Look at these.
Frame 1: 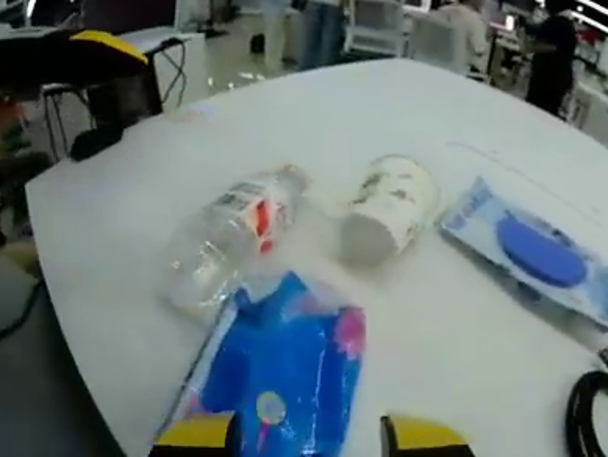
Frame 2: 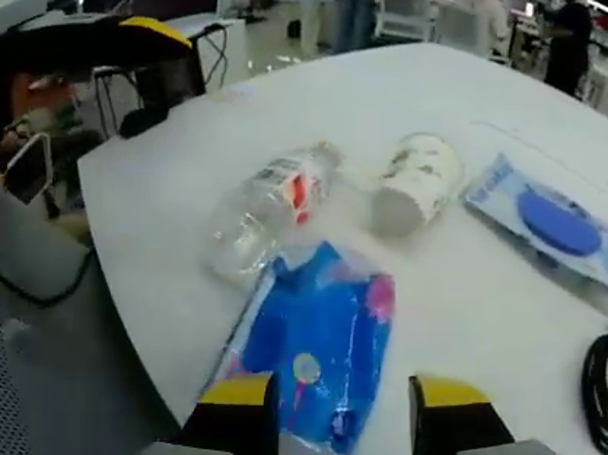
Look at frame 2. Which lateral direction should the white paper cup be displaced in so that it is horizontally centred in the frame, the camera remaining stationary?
left
